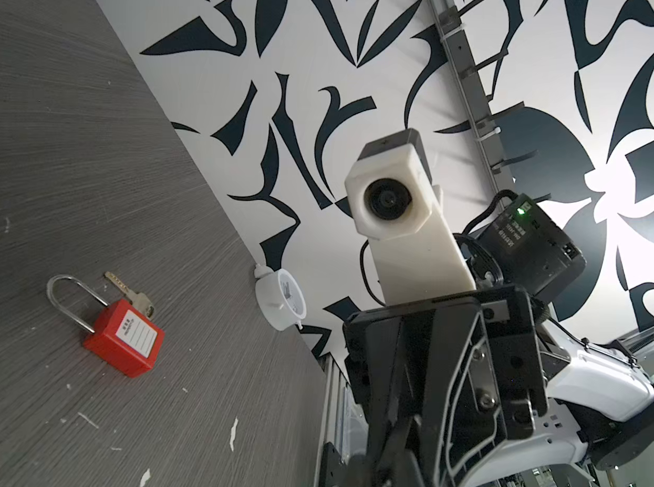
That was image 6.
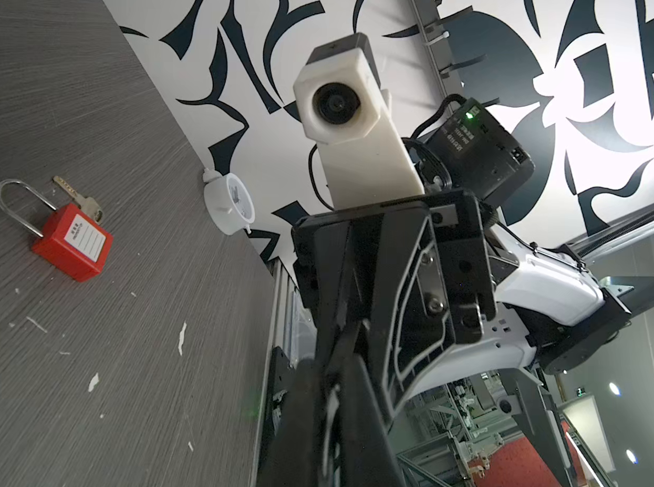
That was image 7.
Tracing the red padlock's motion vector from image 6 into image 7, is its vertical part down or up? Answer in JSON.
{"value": "up"}
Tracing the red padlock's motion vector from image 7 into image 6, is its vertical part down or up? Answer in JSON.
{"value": "down"}
